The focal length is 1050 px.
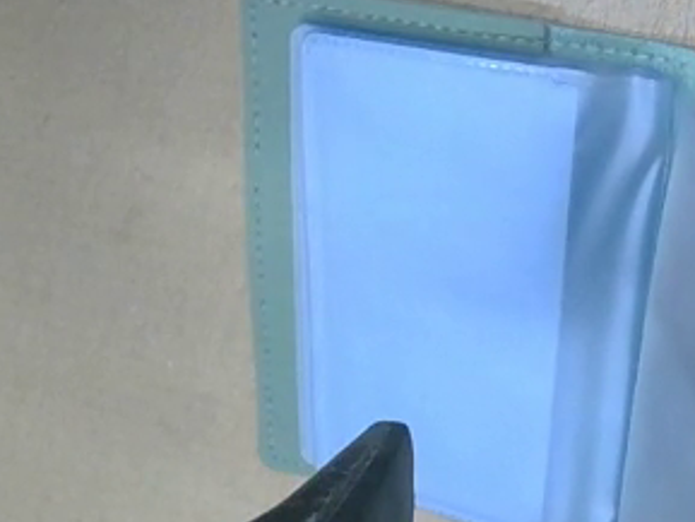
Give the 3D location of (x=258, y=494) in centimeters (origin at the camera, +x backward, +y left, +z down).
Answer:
(-25.2, 2.0, 5.5)

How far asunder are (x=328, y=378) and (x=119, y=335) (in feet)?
0.198

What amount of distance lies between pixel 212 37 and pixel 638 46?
0.290 ft

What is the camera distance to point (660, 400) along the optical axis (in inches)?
6.89

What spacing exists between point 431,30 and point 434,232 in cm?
3.6

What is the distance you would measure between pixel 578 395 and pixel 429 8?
0.075 meters

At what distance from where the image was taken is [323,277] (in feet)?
0.713

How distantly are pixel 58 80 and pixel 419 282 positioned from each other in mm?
94

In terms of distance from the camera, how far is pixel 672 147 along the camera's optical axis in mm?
169

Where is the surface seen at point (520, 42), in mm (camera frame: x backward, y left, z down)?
(-178, -30, -37)

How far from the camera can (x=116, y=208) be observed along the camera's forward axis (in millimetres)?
246

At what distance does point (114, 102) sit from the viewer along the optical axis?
0.237m

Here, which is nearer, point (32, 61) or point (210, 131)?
point (210, 131)

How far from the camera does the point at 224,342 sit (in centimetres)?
24.1

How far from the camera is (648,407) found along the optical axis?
17.9 cm

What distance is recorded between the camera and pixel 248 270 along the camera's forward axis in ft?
0.758

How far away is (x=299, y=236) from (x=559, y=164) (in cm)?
6.1

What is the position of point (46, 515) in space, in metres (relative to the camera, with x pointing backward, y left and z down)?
(-0.299, 0.079, 0.069)

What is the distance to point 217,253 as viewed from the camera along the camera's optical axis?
0.234 metres
